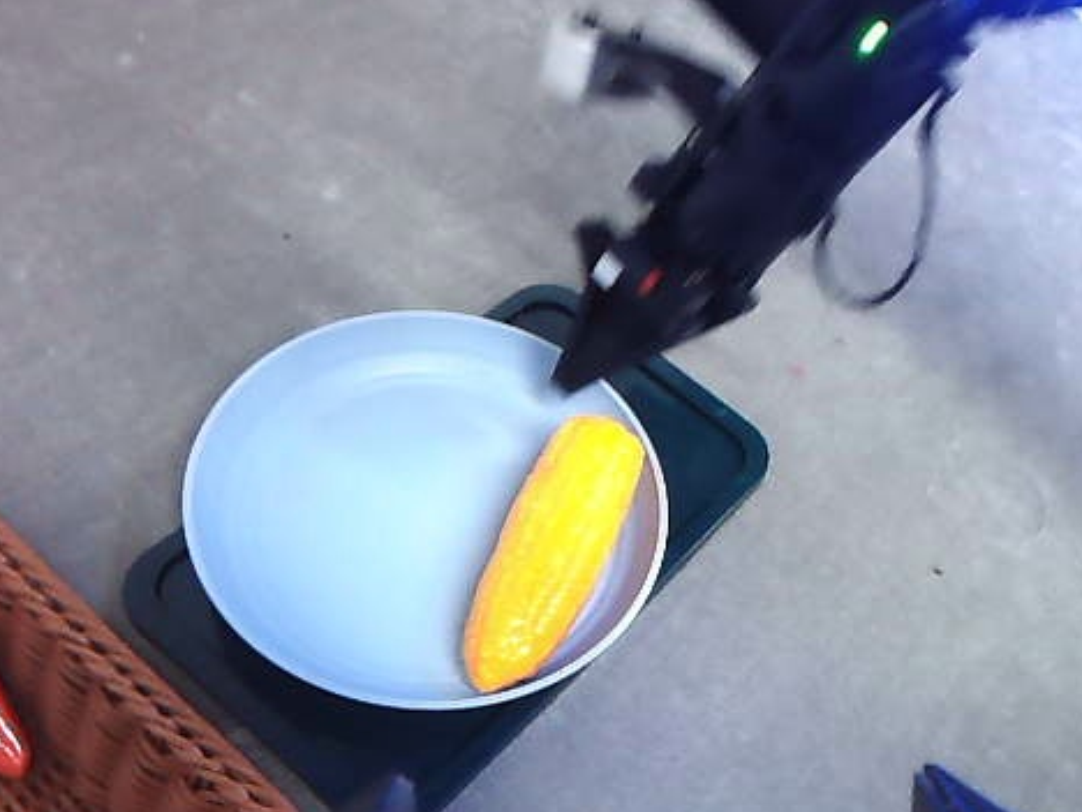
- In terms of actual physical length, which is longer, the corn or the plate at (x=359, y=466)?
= plate
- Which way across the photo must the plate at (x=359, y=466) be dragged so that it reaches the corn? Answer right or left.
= right
